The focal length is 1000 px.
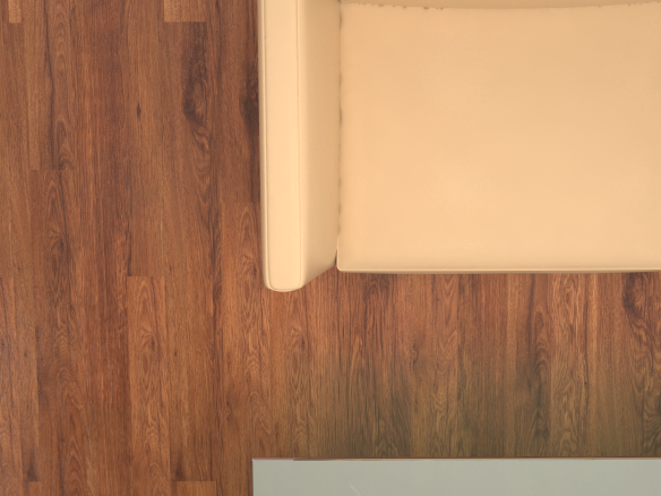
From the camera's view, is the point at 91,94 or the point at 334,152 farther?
the point at 91,94

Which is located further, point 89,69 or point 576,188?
point 89,69

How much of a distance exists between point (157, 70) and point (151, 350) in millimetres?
732

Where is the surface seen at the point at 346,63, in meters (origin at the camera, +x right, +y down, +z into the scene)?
(0.04, -0.40, 2.21)

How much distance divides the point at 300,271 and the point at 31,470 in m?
1.27

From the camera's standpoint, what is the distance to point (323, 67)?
6.53 ft

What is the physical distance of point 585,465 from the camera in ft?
6.83

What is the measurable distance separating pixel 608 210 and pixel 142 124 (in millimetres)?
1210

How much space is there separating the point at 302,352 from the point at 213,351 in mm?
238

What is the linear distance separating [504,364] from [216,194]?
34.7 inches

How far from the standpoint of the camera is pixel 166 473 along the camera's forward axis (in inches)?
106

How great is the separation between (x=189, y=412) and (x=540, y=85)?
1258 millimetres

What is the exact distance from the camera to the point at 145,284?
266 cm

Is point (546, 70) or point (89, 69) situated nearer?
point (546, 70)

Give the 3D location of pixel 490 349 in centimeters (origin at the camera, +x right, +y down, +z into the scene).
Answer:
(43, 27, 264)

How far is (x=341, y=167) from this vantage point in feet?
7.28

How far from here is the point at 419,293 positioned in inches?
104

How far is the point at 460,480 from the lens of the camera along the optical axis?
2093 mm

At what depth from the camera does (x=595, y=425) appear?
8.65 feet

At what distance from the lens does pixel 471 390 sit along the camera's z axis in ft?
8.67

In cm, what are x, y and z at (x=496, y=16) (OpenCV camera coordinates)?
(36, -50, 218)
